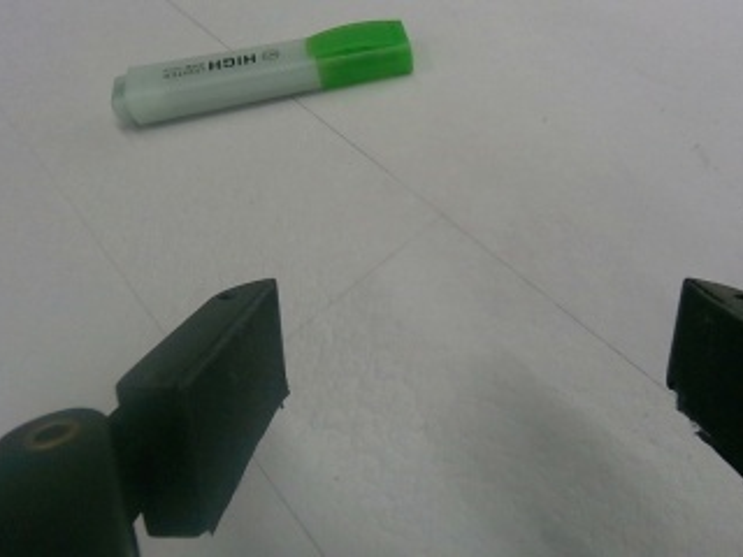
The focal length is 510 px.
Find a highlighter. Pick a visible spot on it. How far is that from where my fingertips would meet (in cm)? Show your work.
Where the fingertips would meet: at (470, 307), depth ≈ 11.2 cm
Highlighter: at (265, 73), depth ≈ 20.1 cm
Forward = object depth − fingertip depth = 20.1 − 11.2 = 8.9 cm
Right of the fingertips ≈ -7.5 cm
Down from the fingertips ≈ -8.9 cm
Distance = √(forward² + right² + down²) = √(8.9² + (-7.5)² + (-8.9)²) = 14.7 cm
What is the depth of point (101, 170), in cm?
19.5
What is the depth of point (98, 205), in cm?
18.5
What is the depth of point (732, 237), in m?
0.17
